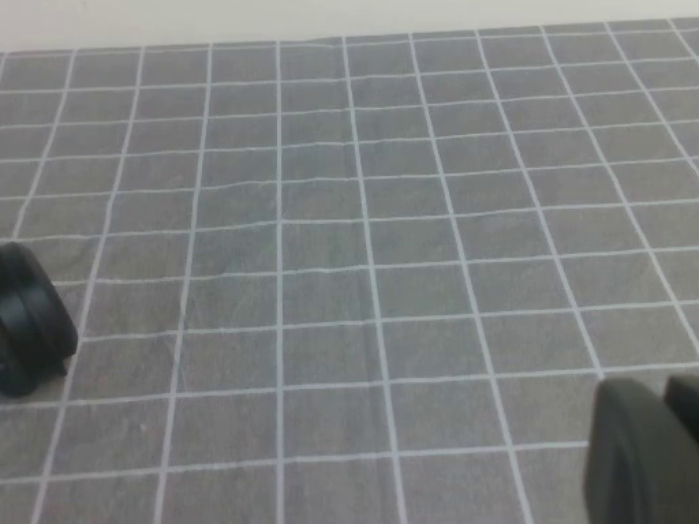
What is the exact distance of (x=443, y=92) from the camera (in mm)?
557

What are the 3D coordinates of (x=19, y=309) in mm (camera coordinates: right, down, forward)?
(-136, 20, 340)

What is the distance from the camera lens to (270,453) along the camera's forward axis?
0.341 meters

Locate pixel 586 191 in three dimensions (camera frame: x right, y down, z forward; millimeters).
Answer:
(134, -40, 472)

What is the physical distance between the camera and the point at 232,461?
1.108ft

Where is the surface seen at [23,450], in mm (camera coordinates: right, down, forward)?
(-136, 79, 344)

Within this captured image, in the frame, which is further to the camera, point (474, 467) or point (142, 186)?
point (142, 186)

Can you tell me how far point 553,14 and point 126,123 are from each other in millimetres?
320

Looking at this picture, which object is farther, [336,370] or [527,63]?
[527,63]

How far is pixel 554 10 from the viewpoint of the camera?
620mm

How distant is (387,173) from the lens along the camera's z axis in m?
0.490

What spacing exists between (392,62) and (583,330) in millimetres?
276

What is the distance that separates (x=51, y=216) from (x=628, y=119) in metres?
0.354

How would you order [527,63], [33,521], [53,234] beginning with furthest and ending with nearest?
[527,63]
[53,234]
[33,521]

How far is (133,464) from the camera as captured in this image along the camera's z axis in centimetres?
33.8

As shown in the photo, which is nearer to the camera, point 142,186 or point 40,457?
point 40,457

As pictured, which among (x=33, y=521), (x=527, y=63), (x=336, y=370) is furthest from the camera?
(x=527, y=63)

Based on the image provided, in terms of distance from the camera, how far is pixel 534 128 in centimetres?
52.2

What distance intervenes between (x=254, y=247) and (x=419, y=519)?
0.598 feet

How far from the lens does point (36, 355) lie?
0.345 metres

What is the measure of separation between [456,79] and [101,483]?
364mm

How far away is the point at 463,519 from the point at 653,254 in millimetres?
190

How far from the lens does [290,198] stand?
0.474 metres
